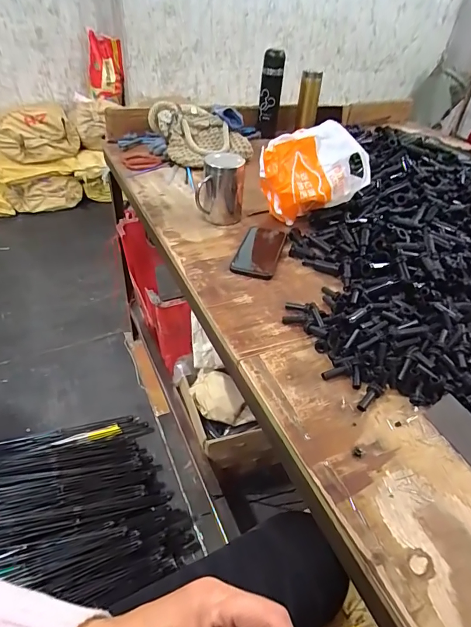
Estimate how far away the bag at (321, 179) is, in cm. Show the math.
Opposite edges: (262, 191), (364, 149)
Actual span ≈ 21.5 cm
Span in the image = √((364 − 262)² + (191 − 149)²) = 110 px
Focal length ≈ 390 px
Distance from the camera = focal length × actual span ÷ span in the image = 390 × 21.5 ÷ 110 = 76.2 cm
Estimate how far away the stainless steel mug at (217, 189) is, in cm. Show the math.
Opposite edges: (222, 152), (217, 225)
Actual span ≈ 14.3 cm
Span in the image = √((222 − 217)² + (225 − 152)²) = 73 px
Distance from the camera = focal length × actual span ÷ span in the image = 390 × 14.3 ÷ 73 = 76.4 cm
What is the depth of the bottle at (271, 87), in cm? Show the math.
Opposite edges: (275, 49), (264, 138)
Actual span ≈ 27.7 cm
Span in the image = √((275 − 264)² + (138 − 49)²) = 90 px
Distance from the camera = focal length × actual span ÷ span in the image = 390 × 27.7 ÷ 90 = 120.0 cm
